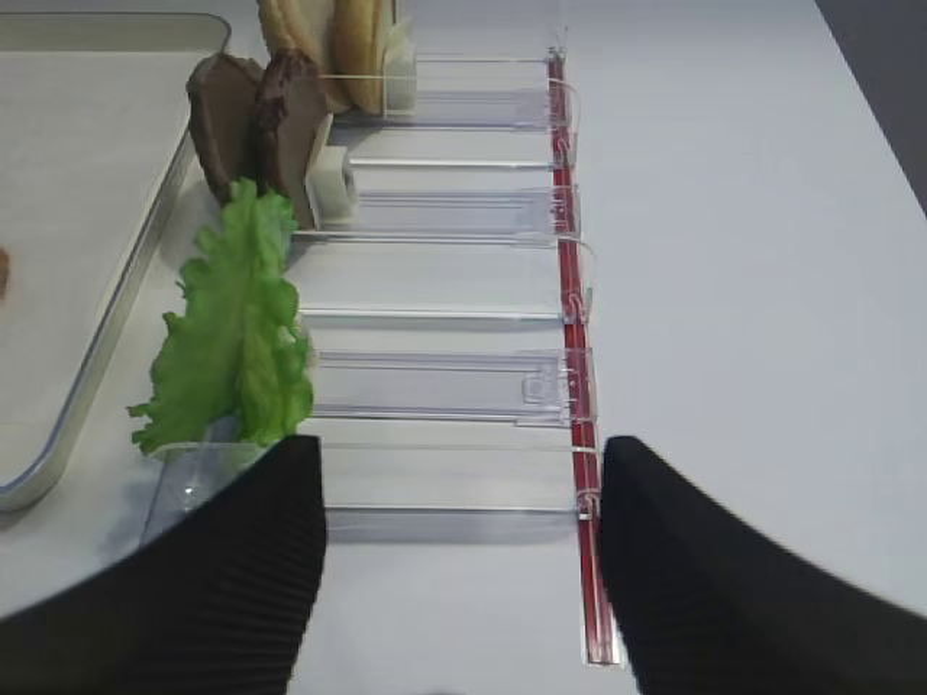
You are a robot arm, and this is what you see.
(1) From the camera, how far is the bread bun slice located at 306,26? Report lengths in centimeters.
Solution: 39.8
